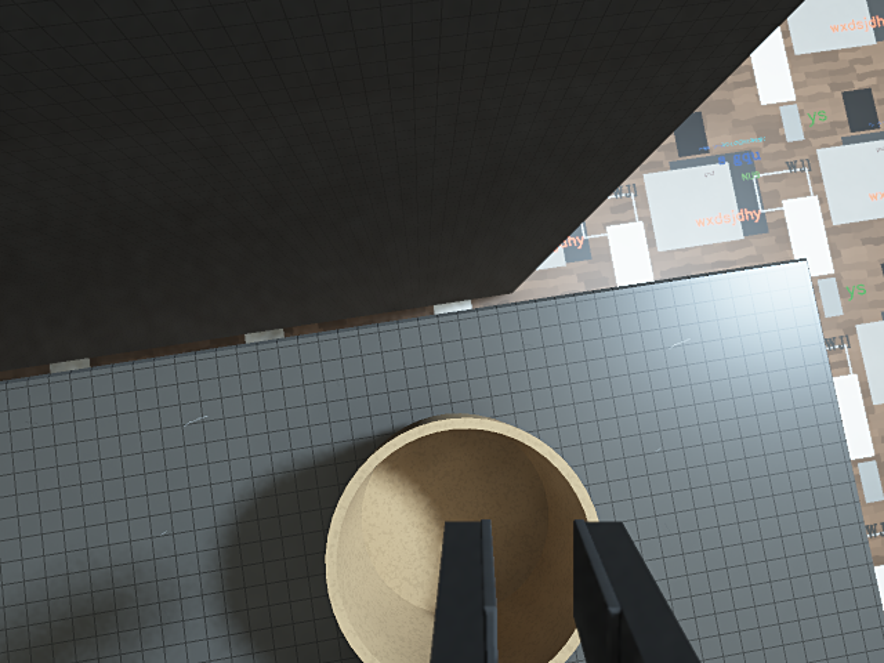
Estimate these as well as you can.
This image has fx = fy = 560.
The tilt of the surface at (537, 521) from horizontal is 0°.
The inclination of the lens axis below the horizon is 84°.
